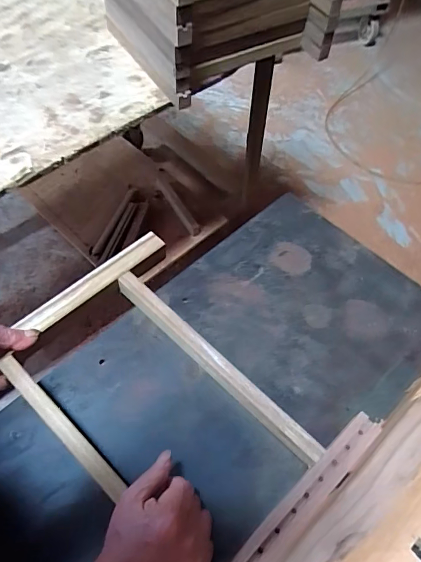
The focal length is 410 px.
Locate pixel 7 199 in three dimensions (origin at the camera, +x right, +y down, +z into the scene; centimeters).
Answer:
(-79.1, -28.0, 169.3)

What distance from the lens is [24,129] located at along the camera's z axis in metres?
0.858

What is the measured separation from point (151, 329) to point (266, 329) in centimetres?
15.1

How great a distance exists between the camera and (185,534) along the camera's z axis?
1.039ft

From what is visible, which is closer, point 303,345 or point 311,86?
point 303,345

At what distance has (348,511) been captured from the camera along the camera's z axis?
341 mm

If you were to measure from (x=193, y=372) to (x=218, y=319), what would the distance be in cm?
8.8

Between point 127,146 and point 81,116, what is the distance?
76.1cm

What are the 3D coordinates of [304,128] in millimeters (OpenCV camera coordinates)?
(460, -696, 2220)

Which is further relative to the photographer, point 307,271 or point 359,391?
point 307,271

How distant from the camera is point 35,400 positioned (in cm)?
43.9

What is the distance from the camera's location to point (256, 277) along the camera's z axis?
59.1 cm

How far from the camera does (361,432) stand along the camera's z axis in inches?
17.18

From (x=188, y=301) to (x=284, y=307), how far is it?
0.431 feet

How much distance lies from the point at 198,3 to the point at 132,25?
0.143m

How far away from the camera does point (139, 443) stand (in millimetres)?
448

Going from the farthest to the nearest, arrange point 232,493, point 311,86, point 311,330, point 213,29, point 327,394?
point 311,86 → point 213,29 → point 311,330 → point 327,394 → point 232,493

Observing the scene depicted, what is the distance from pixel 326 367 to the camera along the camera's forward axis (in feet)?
1.687

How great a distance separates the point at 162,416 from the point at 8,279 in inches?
50.55

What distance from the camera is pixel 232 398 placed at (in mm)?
473

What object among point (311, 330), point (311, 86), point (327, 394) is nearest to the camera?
point (327, 394)

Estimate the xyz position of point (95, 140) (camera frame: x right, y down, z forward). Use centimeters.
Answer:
(-22.1, -24.9, 85.8)
